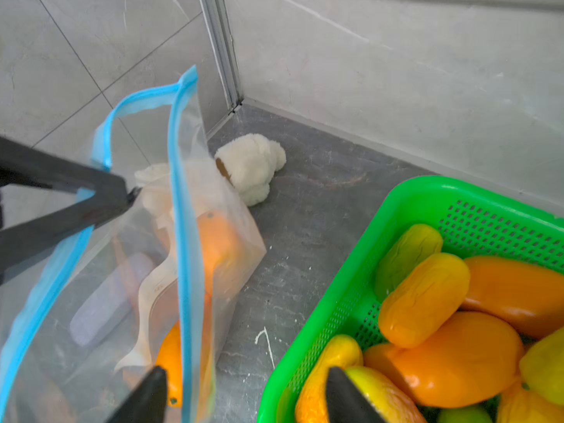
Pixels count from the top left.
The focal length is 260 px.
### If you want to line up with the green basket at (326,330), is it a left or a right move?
Right.

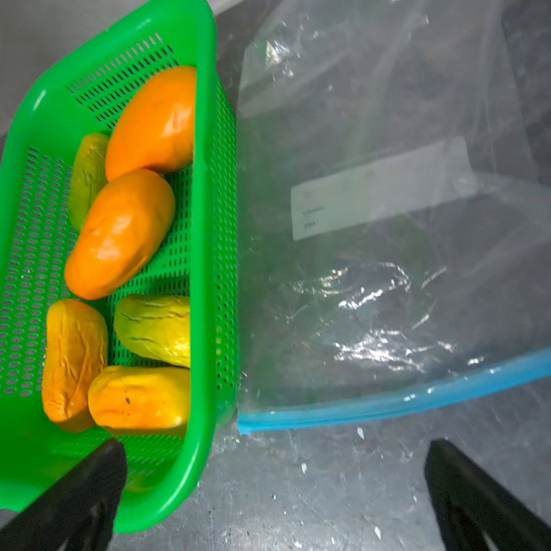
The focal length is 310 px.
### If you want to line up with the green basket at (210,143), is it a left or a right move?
Left.

